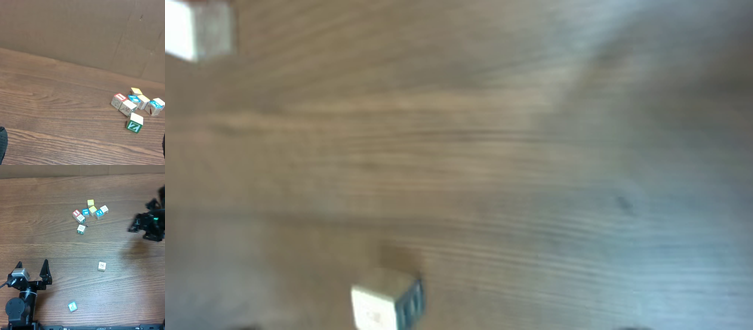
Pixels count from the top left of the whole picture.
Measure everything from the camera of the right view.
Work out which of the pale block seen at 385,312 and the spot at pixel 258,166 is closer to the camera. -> the pale block seen at 385,312
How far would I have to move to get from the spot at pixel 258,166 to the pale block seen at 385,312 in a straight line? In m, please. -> approx. 0.134 m
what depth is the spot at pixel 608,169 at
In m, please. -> approx. 0.209 m
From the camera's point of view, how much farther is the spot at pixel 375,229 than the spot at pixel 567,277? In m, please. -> approx. 0.051 m
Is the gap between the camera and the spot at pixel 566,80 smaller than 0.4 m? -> yep
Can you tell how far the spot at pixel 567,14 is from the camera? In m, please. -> approx. 0.194 m
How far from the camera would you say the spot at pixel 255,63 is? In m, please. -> approx. 0.284 m
